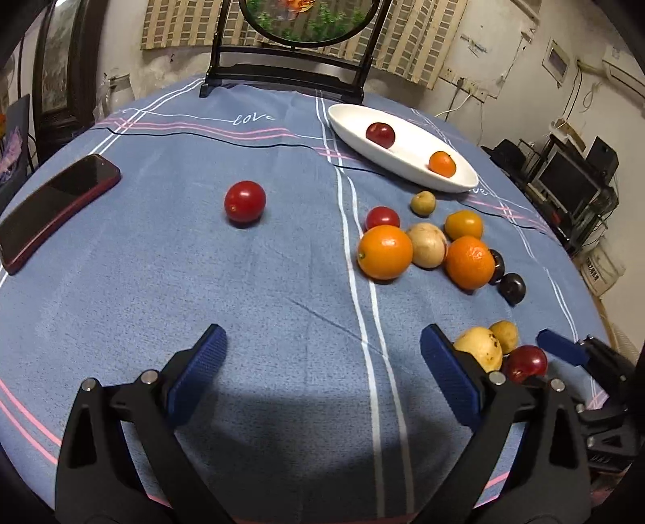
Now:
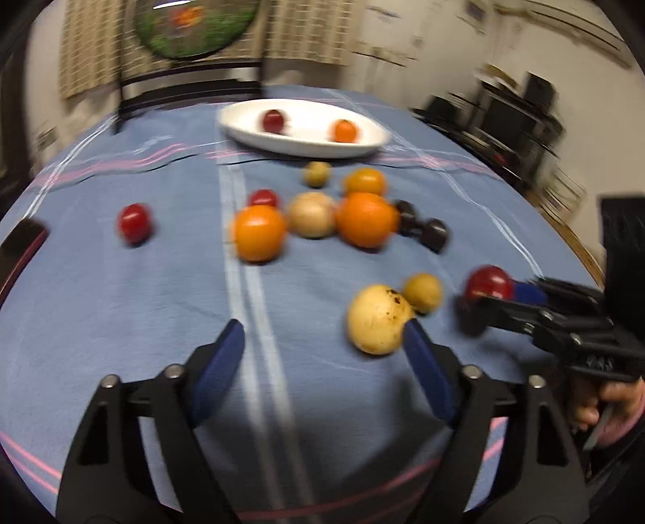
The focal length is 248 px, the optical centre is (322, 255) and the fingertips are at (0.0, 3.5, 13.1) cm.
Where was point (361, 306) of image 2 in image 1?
[467, 344]
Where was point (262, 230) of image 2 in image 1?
[394, 252]
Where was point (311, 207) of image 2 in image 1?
[431, 239]
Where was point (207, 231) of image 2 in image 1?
[322, 232]
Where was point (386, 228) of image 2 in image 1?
[488, 275]
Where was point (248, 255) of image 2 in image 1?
[374, 272]
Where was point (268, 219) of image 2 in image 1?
[400, 242]
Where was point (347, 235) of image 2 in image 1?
[450, 272]
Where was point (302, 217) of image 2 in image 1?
[426, 248]
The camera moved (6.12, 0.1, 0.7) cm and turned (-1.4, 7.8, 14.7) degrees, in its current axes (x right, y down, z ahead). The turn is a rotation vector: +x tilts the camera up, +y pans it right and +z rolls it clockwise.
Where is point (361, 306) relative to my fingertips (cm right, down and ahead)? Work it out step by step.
Same point in image 1: (467, 344)
Lens distortion: too large to triangulate
Estimated depth: about 12.2 cm
Right of the camera = (x - centre x) * depth / focal length = (361 - 322) * 12.2 / 248 = 1.9 cm
Down from the camera = (y - centre y) * depth / focal length = (306 - 255) * 12.2 / 248 = 2.5 cm
Offset = (right, down, depth) - fingertips = (1.9, 2.5, 12.2) - (0.0, 3.5, 13.1) = (1.9, -1.0, -0.9) cm
Between the fingers? maybe
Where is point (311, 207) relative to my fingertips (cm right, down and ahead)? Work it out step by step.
Same point in image 1: (431, 239)
Lens distortion: too large to triangulate
Estimated depth: about 18.0 cm
Right of the camera = (x - centre x) * depth / focal length = (311 - 322) * 18.0 / 248 = -0.8 cm
Down from the camera = (y - centre y) * depth / focal length = (207 - 255) * 18.0 / 248 = -3.5 cm
Offset = (right, down, depth) - fingertips = (-0.8, -3.5, 18.0) - (0.0, 3.5, 13.1) = (-0.8, -7.0, 4.9) cm
Between the fingers? no
